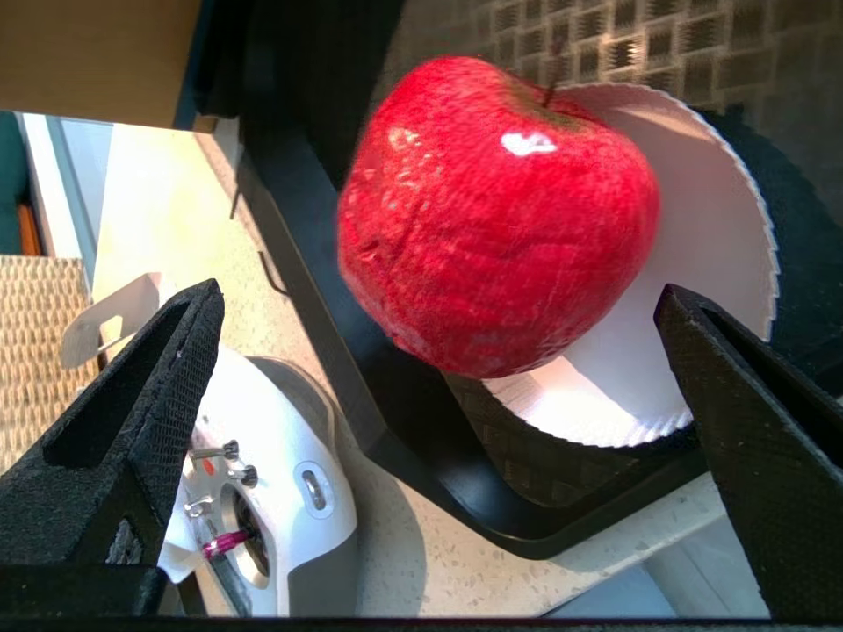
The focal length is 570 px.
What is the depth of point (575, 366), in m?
0.182
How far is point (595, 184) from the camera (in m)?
0.121
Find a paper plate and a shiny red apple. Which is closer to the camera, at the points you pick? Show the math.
Paper plate: at (598, 398), depth ≈ 17.6 cm
Shiny red apple: at (500, 196), depth ≈ 11.9 cm
Comparison: 11.9 < 17.6
Closer: shiny red apple
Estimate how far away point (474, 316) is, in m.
0.130
